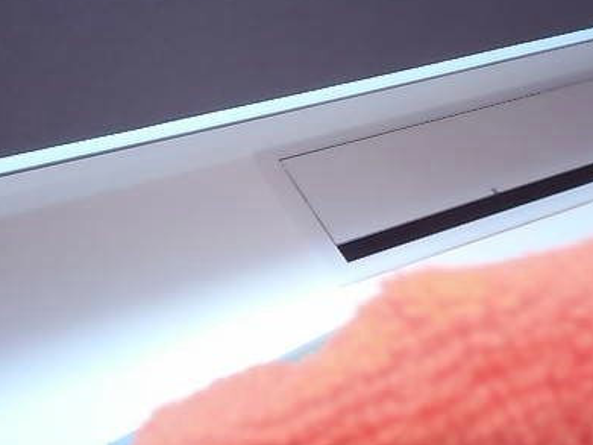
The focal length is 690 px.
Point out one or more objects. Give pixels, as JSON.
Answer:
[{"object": "cloth", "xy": [513, 403]}]

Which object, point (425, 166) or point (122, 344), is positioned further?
point (425, 166)

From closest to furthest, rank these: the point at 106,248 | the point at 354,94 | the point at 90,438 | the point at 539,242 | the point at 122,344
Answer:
1. the point at 90,438
2. the point at 122,344
3. the point at 106,248
4. the point at 539,242
5. the point at 354,94

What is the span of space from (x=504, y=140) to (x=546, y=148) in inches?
1.18

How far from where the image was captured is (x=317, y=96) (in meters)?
0.488

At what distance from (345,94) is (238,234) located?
154 mm

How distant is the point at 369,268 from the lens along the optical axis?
15.70 inches

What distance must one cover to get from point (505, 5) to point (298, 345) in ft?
1.012

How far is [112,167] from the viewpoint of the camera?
17.09 inches

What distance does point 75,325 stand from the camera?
1.158 ft

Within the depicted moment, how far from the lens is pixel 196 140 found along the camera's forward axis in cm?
46.1

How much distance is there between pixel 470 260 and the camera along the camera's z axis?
41.0 cm

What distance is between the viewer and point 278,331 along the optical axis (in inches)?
14.29

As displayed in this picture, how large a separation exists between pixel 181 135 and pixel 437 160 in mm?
176

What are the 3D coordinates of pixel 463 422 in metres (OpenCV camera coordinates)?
(0.018, 0.022, 0.077)

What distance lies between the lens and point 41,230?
39.4 centimetres

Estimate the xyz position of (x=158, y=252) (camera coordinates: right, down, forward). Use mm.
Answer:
(-78, 17, 391)

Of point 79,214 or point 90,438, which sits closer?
point 90,438
